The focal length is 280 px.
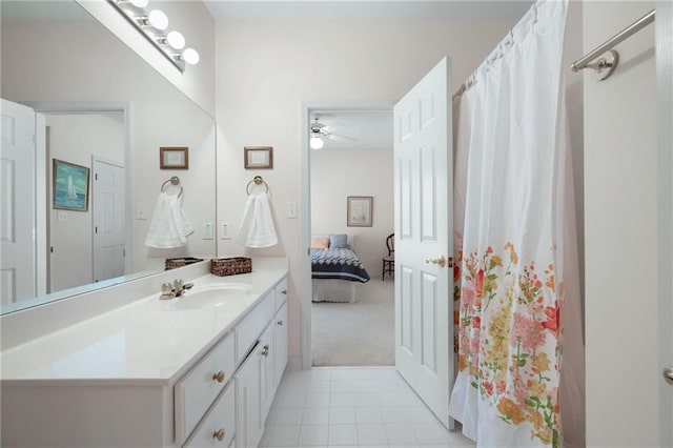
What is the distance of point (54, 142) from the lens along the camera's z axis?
0.90 meters

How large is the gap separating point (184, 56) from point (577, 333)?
100 inches

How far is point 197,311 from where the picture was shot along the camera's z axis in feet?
3.54

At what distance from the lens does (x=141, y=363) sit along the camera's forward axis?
684 millimetres

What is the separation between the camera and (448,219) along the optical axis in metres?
1.54

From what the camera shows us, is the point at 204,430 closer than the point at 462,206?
Yes

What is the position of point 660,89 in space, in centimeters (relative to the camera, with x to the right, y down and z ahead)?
(65, -27, 56)

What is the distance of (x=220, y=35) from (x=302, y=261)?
6.18 ft

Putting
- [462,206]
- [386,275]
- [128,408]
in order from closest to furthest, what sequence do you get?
[128,408] < [462,206] < [386,275]

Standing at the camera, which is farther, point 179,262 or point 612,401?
point 179,262

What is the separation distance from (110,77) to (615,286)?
77.8 inches

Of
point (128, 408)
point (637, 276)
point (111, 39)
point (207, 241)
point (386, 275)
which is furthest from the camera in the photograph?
point (386, 275)

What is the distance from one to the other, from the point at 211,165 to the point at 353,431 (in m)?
2.02

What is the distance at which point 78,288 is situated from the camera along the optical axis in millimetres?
1008

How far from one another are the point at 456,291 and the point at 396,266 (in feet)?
1.88

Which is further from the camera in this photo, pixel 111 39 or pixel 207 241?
pixel 207 241

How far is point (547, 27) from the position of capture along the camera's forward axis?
42.1 inches

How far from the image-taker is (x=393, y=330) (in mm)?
3068

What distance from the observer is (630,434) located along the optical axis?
2.55ft

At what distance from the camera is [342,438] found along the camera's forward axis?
4.97 feet

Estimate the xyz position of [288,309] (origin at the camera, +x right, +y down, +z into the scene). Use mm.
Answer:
(-377, 675, 2199)

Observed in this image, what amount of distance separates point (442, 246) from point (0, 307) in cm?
173

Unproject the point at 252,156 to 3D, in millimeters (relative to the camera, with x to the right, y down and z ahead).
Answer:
(-663, -538, 2213)
